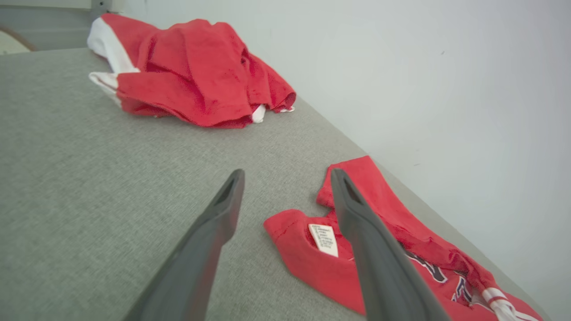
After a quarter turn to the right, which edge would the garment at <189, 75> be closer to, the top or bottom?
top
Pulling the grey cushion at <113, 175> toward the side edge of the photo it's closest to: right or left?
left
